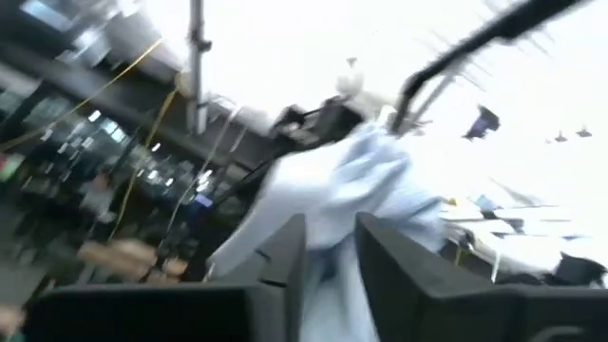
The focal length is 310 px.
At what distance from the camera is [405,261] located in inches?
2.73

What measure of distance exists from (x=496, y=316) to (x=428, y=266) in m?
0.026

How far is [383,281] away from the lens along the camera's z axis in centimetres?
7.9

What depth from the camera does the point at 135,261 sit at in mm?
1888

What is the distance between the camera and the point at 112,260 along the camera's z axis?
1.788 meters

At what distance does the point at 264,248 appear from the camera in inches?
3.01

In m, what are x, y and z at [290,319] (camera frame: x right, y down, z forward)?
(-0.003, 0.032, 0.067)

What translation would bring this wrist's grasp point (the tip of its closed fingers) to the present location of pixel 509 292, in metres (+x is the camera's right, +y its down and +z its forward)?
(0.016, -0.004, -0.071)

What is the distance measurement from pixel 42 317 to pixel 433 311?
0.192 ft

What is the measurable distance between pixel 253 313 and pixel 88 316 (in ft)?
0.062

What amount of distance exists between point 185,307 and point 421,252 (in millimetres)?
57

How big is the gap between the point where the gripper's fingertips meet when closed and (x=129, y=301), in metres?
0.081

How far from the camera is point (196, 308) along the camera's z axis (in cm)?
3.5

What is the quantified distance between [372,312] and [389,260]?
2.4cm

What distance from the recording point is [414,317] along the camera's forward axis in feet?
0.209

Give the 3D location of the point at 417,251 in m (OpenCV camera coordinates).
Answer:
(0.027, 0.019, 0.075)

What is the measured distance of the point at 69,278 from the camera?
2310 millimetres

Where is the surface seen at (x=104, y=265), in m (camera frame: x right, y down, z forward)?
(-1.170, 0.527, 1.764)

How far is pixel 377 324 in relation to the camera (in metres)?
0.085

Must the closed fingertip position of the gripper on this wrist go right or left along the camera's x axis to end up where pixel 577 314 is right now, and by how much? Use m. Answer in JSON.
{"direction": "right", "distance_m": 0.023}
